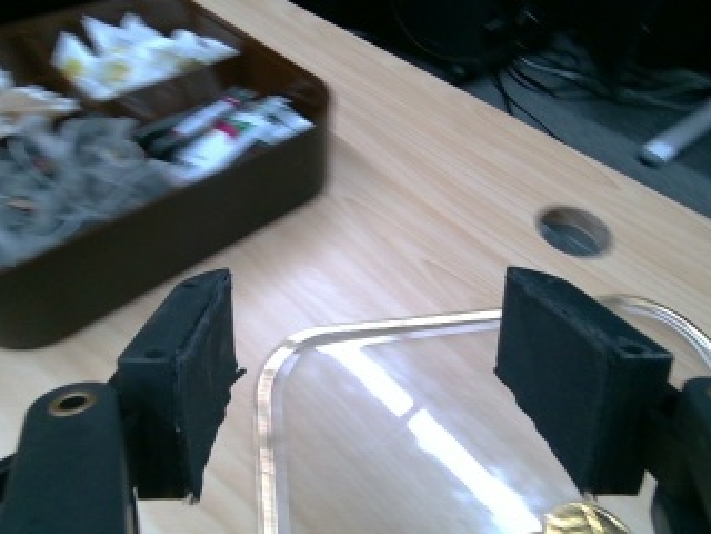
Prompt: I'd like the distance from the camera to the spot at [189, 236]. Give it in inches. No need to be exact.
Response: The spot at [189, 236] sits about 11 in away.

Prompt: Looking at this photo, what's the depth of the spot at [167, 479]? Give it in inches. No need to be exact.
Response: Somewhere near 3 in.

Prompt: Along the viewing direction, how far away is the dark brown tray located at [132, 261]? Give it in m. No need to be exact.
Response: It's roughly 0.26 m from the lens.

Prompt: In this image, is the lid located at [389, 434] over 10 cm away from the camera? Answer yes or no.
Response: yes

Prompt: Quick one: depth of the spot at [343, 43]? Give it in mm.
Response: Estimated at 501 mm.

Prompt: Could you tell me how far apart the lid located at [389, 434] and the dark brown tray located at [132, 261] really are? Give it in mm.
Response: My estimate is 164 mm.

